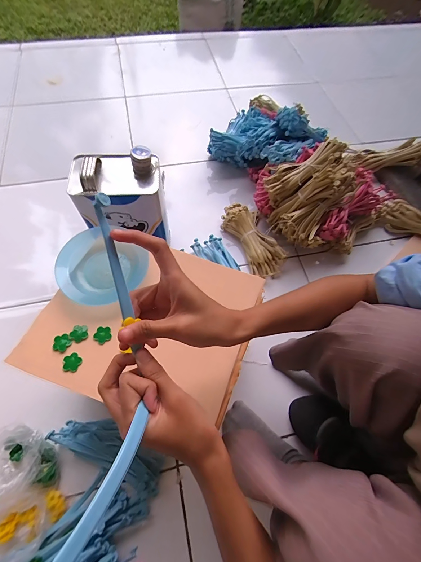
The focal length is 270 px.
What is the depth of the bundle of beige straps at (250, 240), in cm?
72.4
